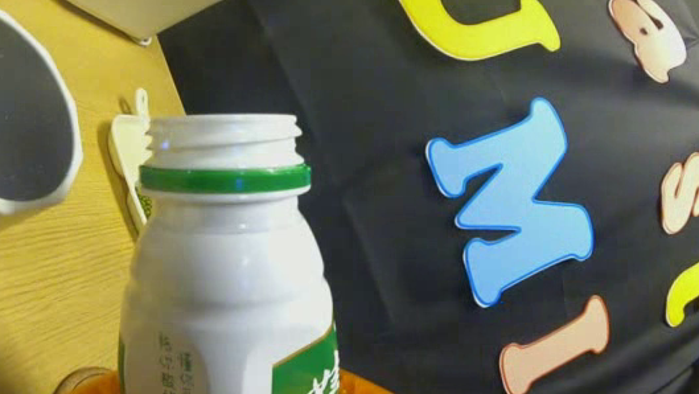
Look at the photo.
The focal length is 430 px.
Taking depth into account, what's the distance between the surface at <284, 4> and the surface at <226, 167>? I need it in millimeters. 661
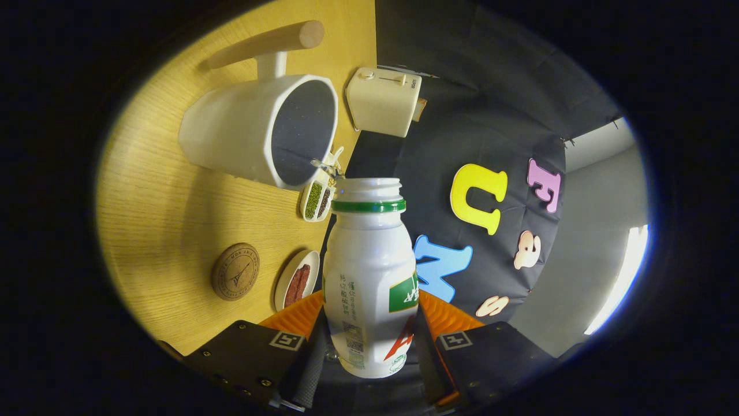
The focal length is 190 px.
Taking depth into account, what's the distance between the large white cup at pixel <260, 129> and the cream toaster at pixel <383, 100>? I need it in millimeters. 351
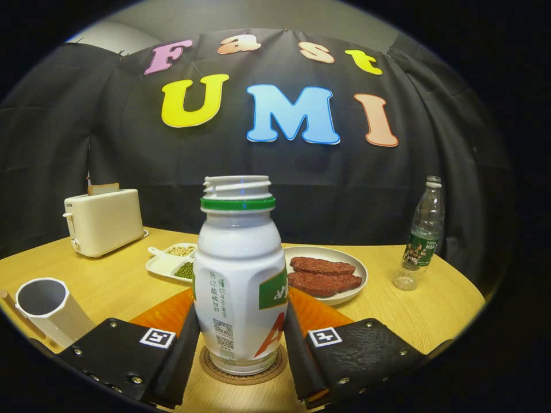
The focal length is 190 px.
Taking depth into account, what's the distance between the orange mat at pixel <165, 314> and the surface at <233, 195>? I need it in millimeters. 90
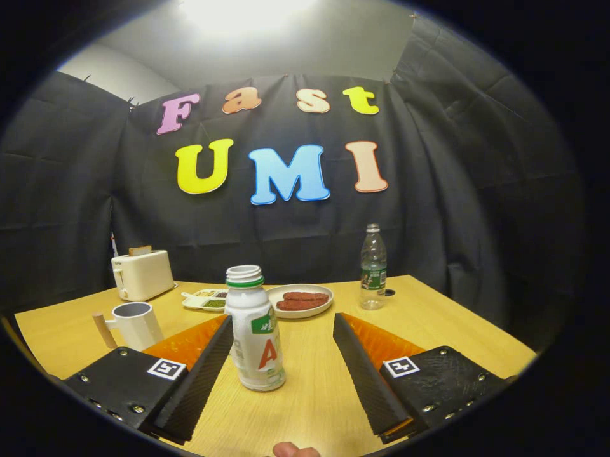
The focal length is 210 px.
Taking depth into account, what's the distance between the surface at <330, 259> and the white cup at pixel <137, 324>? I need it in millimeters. 720
